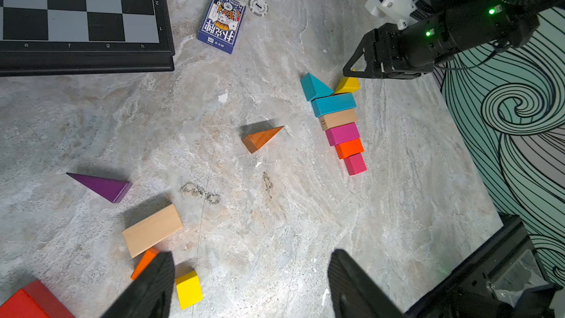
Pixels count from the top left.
How far apart sideways are the gripper tips and the beige block at (162, 224), and in what direction? Give it in millimetres. A rough figure will do.
left 99 mm

How deep is the yellow cube at (188, 284) relative to the fingertips, in the gripper's pointing direction? Give it in millimetres. A rough figure will do.
89 mm

Sideways, where's the yellow cube at (188, 284) compared to the fingertips? Give it in millimetres. A rough figure will do.
left 68 mm

In gripper-forward terms, how far away is the beige block at (162, 224) from the tips? Give it in millimetres. A rough figure will do.
120 mm

